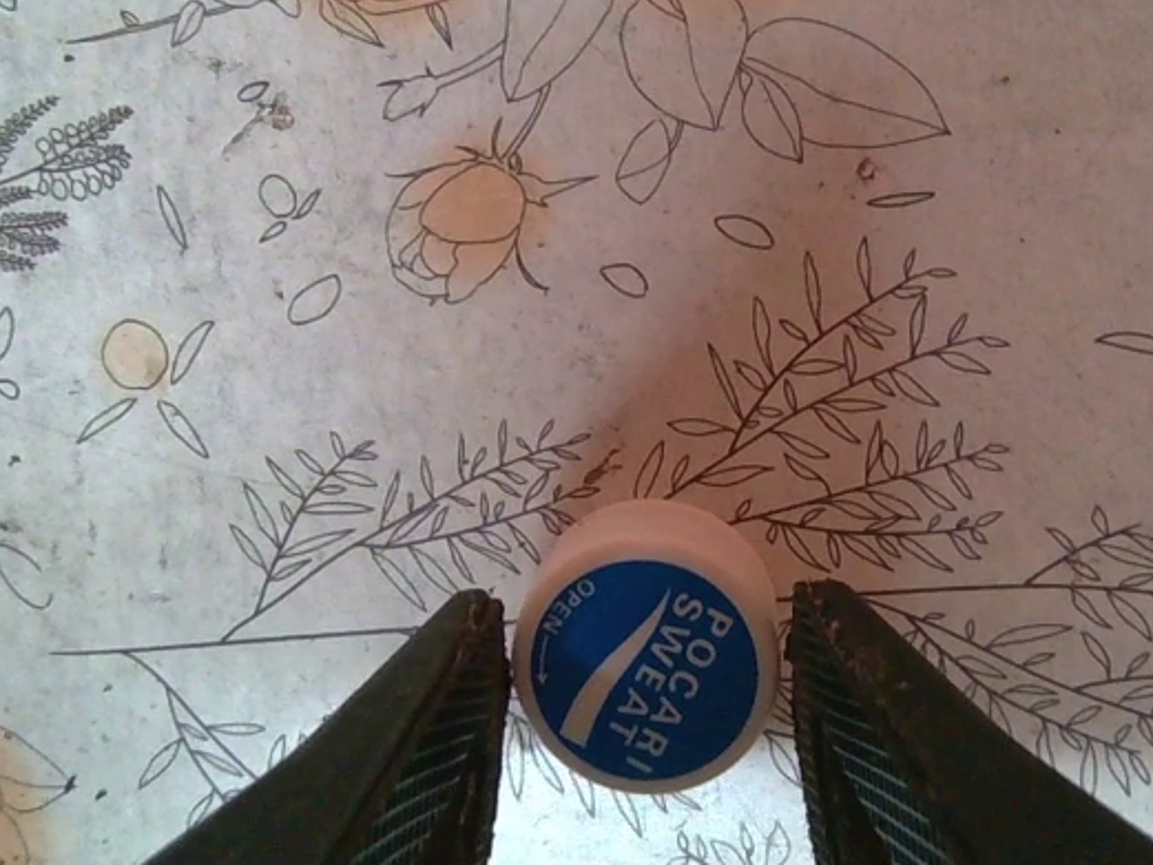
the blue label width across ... 2.5 centimetres
